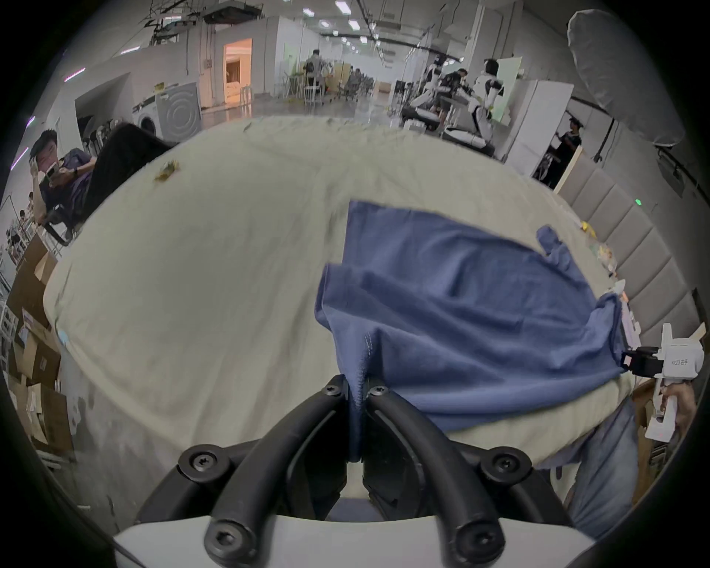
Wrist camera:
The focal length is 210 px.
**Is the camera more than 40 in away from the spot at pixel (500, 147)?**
yes

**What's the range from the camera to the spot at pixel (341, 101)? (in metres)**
roughly 3.988 m

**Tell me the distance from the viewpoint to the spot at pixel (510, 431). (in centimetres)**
roughly 14.6 cm

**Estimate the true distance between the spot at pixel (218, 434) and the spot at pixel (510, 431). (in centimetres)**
roughly 28.3 cm

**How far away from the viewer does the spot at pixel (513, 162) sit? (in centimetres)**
roughly 225.1 cm

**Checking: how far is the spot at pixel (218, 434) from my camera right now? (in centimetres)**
roughly 12.5 cm

